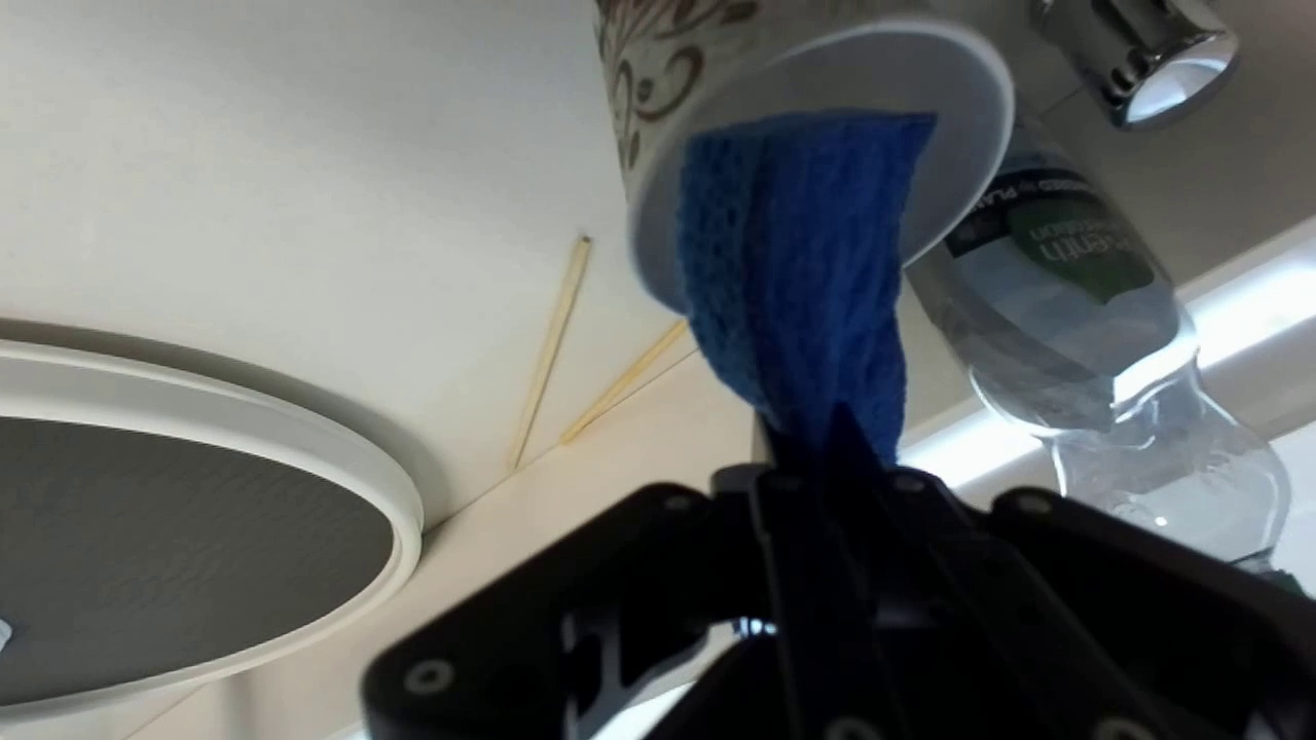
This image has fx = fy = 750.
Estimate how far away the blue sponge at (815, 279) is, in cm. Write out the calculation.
Real span ≈ 4.4 cm
Edge pixels: (679, 264), (900, 289)
Span in pixels = √((900 − 679)² + (289 − 264)²) = 222 px
Depth = focal length × real span ÷ span in pixels = 750 × 4.4 ÷ 222 = 14.9 cm
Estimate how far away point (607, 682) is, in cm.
10.5
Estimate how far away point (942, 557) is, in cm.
10.0
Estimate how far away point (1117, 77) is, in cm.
25.0
